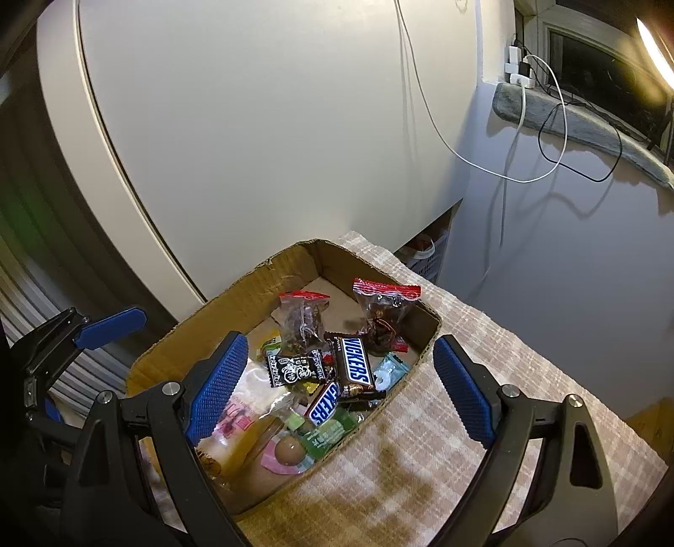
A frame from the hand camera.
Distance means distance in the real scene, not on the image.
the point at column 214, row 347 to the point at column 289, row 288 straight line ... 11 centimetres
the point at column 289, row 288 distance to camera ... 29 centimetres
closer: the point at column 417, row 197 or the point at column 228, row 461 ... the point at column 228, row 461
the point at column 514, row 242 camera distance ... 56 centimetres
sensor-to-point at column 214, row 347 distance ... 24 centimetres
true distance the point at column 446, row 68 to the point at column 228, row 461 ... 59 centimetres
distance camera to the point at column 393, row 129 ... 33 centimetres
